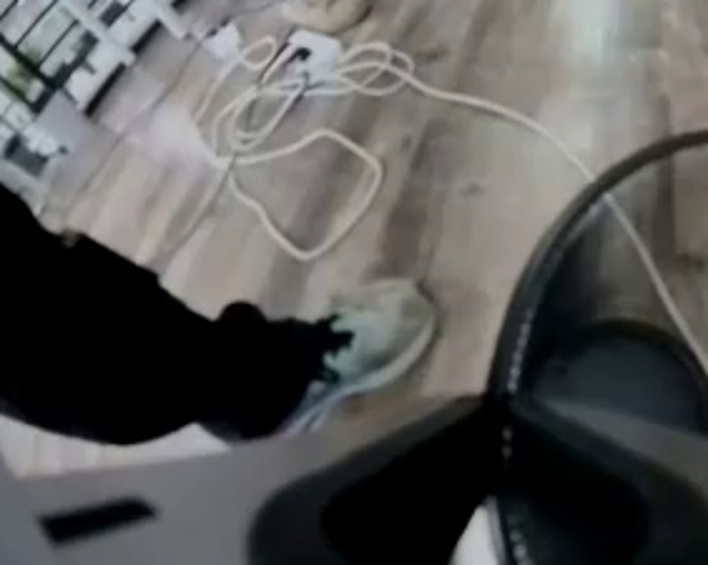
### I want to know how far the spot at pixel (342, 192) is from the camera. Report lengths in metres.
It's roughly 0.625 metres from the lens.

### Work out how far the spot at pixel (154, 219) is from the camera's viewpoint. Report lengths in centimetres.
Looks like 98.5 centimetres.

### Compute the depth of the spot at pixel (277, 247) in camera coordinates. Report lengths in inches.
Depth: 26.3 inches.

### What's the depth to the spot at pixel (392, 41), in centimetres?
It's roughly 72.7 centimetres from the lens.

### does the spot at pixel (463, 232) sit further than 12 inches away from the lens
yes

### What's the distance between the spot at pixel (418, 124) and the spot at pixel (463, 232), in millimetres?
approx 233 millimetres

